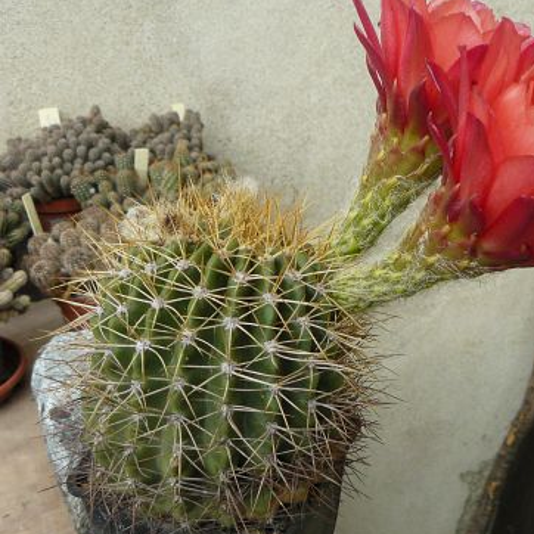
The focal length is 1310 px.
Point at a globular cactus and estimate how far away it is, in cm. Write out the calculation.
Pixel: (222, 363)
Edge pixels: (210, 519), (233, 186)
Size in the image = sqrt((233 - 210)^2 + (519 - 186)^2) = 334 px
Real size: about 16.7 cm
Distance = focal length * real size / size in the image = 1310 * 16.7 / 334 = 65.5 cm
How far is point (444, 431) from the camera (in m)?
1.42
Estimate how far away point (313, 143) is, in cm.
122.4
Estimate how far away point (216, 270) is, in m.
0.65
